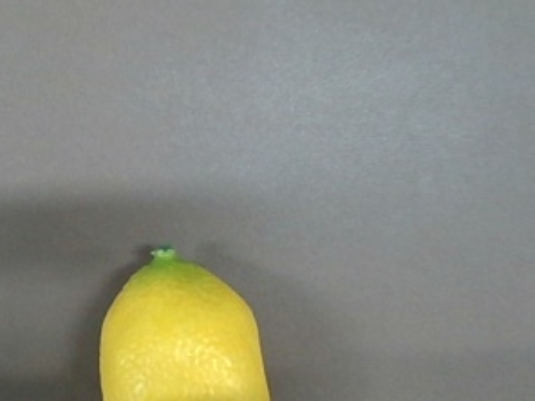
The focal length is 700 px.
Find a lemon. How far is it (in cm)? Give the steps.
Pixel: (183, 382)
Edges: (101, 391), (263, 362)
Apparent span = √((263 - 101)² + (391 - 362)²) = 165 px
Physical span ≈ 5.5 cm
Distance = focal length · physical span / apparent span = 700 · 5.5 / 165 = 23.3 cm
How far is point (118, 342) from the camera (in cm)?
23.3
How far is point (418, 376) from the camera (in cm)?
28.4
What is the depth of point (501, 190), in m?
0.278
